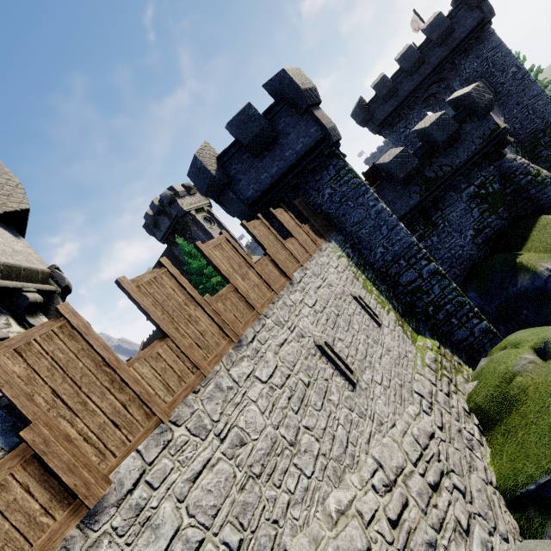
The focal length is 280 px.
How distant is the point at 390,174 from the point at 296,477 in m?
17.2

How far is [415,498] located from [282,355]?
401cm

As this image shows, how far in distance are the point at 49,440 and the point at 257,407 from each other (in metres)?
2.98

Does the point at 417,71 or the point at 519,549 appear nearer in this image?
the point at 519,549

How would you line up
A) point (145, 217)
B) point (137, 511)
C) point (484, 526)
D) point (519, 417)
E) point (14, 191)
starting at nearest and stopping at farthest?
1. point (137, 511)
2. point (14, 191)
3. point (484, 526)
4. point (519, 417)
5. point (145, 217)

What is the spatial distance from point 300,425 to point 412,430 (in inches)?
155

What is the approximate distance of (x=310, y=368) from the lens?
21.2 ft

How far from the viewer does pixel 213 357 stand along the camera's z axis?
495 cm

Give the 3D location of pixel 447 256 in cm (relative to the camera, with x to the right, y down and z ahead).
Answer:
(1114, -126, 1788)

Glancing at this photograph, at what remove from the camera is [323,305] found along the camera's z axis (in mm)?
8359

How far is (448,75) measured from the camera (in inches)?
911

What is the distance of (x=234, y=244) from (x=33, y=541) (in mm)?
5755

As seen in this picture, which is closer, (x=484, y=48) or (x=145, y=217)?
(x=484, y=48)

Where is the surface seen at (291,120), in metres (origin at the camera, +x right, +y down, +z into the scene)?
(0.71, -6.89, 12.21)

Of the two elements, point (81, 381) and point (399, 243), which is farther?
point (399, 243)

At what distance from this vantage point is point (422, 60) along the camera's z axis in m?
22.9

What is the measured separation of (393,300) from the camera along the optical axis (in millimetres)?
12391

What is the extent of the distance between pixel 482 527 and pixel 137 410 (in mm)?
8211

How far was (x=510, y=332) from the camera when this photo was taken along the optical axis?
14961 millimetres

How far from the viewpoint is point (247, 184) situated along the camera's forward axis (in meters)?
12.5

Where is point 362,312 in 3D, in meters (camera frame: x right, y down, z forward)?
(3.10, 1.33, 9.76)

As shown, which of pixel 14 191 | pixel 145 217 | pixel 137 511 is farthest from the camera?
pixel 145 217

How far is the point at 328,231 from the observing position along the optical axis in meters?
12.0
